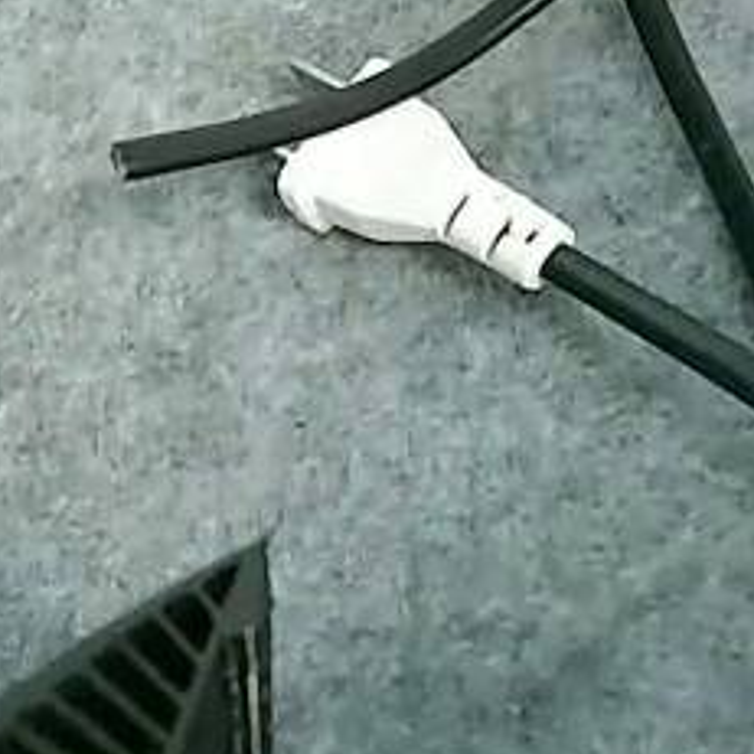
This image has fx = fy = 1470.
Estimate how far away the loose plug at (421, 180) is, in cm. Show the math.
Real size ≈ 3.7 cm
Edges: (297, 146), (555, 217)
Size in pixels = √((555 - 297)² + (217 - 146)²) = 268 px
Depth = focal length · real size / size in pixels = 1470 · 3.7 / 268 = 20.3 cm
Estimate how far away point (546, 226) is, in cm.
18.6
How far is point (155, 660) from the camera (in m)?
0.116
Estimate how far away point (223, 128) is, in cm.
19.2
